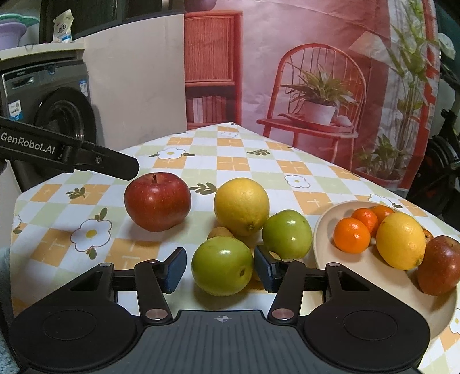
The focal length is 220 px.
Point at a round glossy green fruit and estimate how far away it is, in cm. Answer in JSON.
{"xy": [222, 266], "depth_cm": 14.3}
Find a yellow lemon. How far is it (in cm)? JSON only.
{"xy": [400, 241], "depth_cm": 14.7}
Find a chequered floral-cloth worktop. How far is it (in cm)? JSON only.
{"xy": [241, 164], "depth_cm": 36.8}
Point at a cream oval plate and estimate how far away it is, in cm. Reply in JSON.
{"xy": [323, 250], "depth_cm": 19.3}
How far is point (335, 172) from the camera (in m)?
0.36
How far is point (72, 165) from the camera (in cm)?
9.9
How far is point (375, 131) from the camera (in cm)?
74.7
